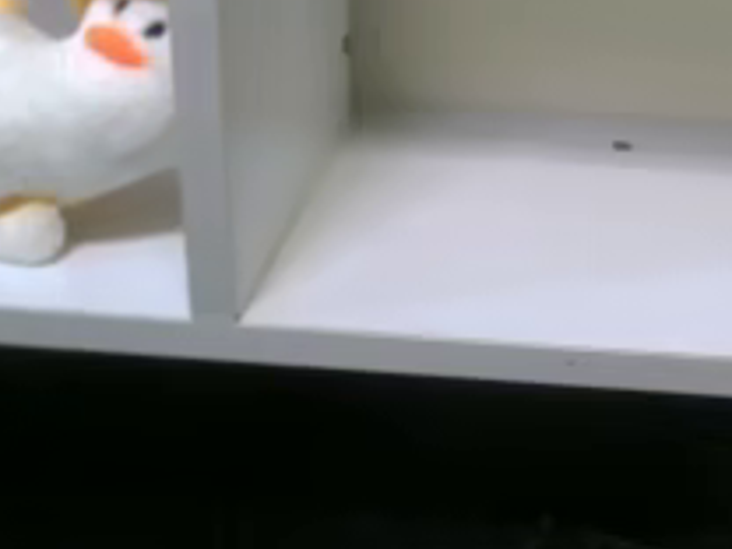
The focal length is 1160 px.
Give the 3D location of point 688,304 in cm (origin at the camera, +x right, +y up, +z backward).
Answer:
(9.4, -0.9, -32.7)

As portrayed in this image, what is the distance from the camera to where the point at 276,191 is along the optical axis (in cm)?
35.2

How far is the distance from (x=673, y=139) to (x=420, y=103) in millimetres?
106

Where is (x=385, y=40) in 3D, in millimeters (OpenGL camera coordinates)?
(10, 95, -476)

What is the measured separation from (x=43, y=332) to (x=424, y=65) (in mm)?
211

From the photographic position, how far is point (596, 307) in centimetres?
32.5

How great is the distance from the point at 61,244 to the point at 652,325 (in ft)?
0.57

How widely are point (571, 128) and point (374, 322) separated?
0.18m

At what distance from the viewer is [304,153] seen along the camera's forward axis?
0.39 meters

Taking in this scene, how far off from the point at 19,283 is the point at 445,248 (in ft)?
0.41

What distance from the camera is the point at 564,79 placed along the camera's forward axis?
1.544ft

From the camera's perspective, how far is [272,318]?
322 mm

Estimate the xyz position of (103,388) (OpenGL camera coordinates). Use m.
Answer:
(-0.100, -0.045, -0.470)

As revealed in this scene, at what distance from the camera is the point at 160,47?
1.097 ft

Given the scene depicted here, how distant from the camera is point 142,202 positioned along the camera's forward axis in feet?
1.25

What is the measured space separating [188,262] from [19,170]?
0.06 meters

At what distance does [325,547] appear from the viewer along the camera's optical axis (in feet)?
1.24

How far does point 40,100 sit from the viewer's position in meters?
0.33
